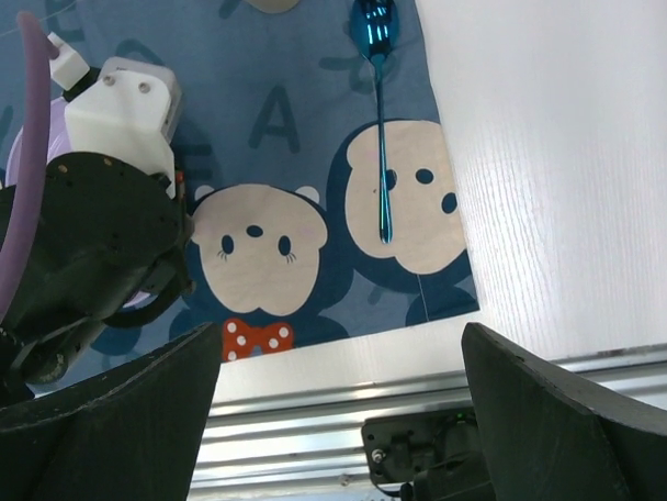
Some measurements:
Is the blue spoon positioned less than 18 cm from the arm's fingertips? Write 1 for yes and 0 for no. 0
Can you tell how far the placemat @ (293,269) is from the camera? The camera is 41.7 cm from the placemat.
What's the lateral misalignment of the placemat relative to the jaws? It comes to 5.1 cm to the left.
